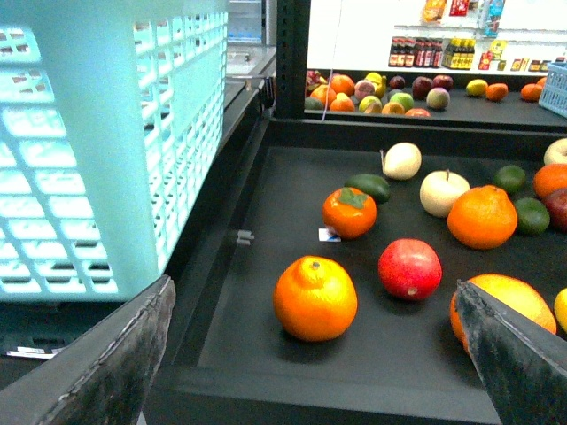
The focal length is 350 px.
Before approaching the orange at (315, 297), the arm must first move 1 inch to the right and 8 inches down.
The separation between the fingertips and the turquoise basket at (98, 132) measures 5 inches.
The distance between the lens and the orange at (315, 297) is 16 inches.
